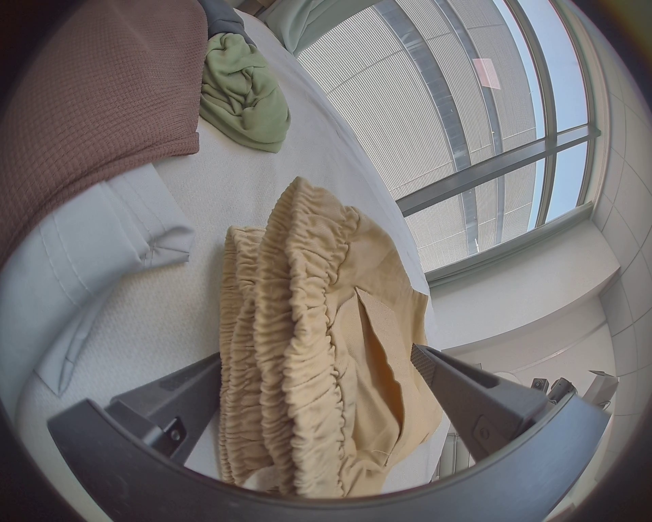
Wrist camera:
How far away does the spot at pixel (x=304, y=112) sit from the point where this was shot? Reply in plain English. Maybe 24.6cm.
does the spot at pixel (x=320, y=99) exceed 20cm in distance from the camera Yes
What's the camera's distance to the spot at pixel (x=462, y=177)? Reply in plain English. Depth: 108.2cm.
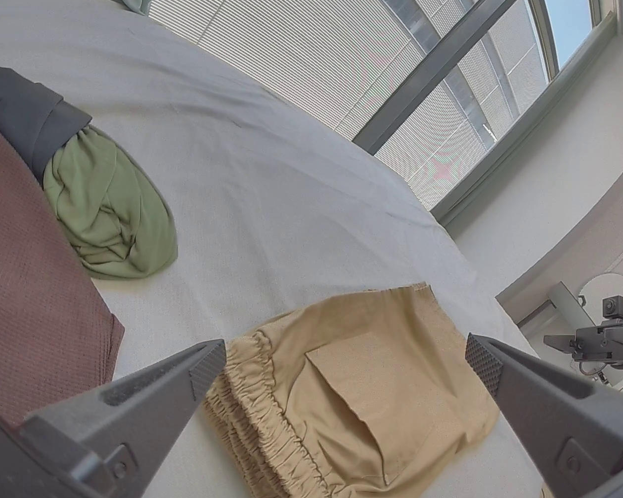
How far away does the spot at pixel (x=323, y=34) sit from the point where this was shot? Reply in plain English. Maybe 92.8cm.
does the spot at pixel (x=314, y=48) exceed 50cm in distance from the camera Yes
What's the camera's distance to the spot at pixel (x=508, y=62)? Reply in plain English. Depth: 118.0cm.
